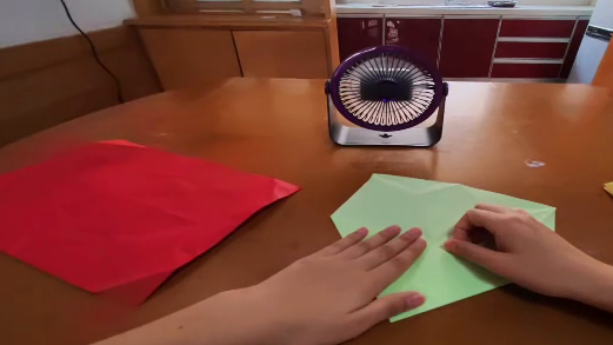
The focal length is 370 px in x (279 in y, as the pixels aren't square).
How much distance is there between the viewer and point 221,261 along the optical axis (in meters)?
0.347

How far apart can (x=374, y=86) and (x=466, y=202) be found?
24.4 cm

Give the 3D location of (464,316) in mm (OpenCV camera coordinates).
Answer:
(113, 137, 253)

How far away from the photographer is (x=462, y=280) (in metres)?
0.286

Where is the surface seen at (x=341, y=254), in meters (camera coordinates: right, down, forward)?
(0.032, 0.089, 0.311)

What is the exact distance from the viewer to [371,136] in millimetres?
548

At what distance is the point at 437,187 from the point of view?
40.4 centimetres

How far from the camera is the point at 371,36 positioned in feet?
22.024

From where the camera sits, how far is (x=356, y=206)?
39.4 cm

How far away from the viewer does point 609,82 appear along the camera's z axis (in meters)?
1.562

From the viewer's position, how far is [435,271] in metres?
0.296

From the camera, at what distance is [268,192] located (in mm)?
430

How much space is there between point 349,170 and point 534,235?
24.6cm

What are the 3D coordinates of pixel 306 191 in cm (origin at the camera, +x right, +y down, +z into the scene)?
(0.5, 2.9, 43.0)
